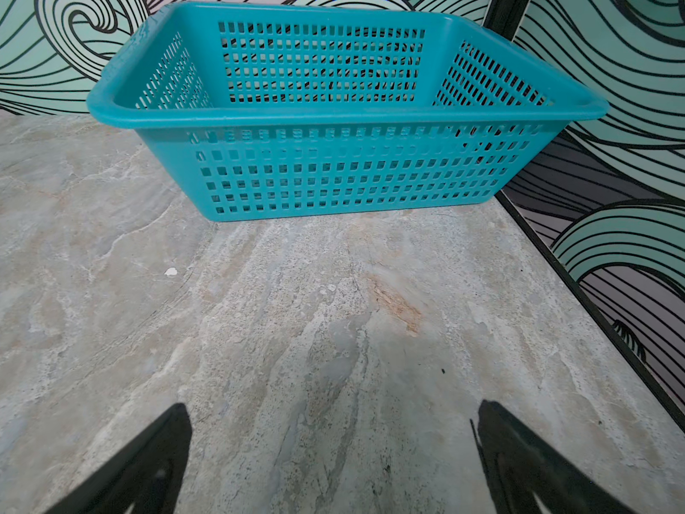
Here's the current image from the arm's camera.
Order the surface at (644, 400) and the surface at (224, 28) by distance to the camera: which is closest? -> surface at (644, 400)
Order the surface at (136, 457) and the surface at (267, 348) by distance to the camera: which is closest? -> surface at (136, 457)
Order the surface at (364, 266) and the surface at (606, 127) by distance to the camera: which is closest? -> surface at (364, 266)
